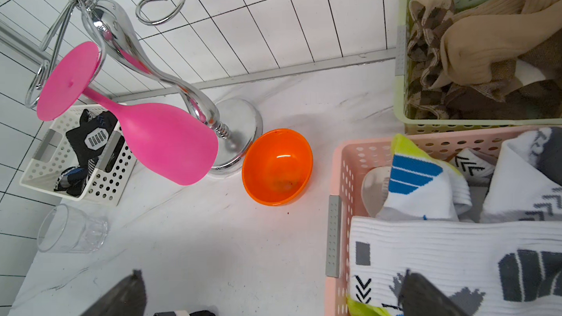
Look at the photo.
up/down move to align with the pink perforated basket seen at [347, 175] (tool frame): Down by 10.2 centimetres
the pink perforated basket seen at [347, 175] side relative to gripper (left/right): Right
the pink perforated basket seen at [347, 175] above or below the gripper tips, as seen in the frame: Above
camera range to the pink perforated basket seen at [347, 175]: 33.9 centimetres
